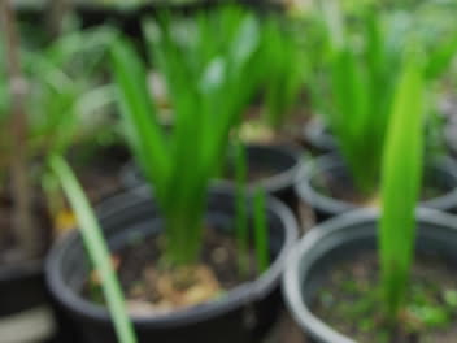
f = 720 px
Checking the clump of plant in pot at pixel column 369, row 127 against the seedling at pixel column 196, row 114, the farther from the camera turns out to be the clump of plant in pot.
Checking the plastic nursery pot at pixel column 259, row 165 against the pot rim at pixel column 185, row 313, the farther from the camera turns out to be the plastic nursery pot.
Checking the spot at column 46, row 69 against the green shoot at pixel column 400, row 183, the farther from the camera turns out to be the spot at column 46, row 69.
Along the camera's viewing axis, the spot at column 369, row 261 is 71.7 centimetres out.
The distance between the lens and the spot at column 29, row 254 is 78.1 centimetres.
